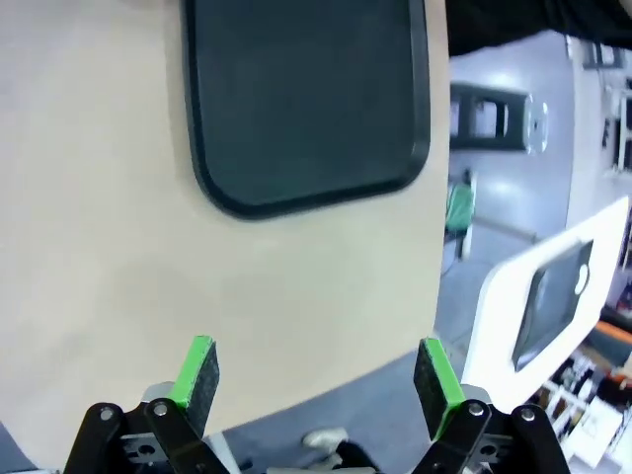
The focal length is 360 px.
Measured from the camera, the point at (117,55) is 227 millimeters away.
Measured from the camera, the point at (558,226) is 2661 millimeters away.
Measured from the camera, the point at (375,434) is 2146 millimeters away.
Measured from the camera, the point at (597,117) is 2594 millimeters away.
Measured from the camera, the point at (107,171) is 255 millimeters away.
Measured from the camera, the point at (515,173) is 2052 millimeters away.
